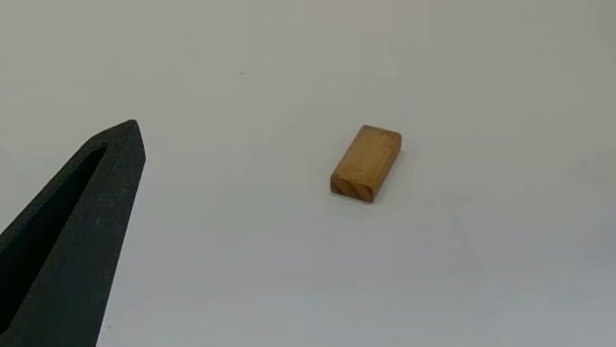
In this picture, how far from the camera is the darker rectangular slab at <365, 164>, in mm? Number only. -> 376
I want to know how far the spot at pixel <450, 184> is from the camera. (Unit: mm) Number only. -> 386
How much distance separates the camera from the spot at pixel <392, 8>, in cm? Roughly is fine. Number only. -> 58
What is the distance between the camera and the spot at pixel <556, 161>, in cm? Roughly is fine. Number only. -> 40
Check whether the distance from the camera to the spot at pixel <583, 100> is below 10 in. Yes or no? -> no
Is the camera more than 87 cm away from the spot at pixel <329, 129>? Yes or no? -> no
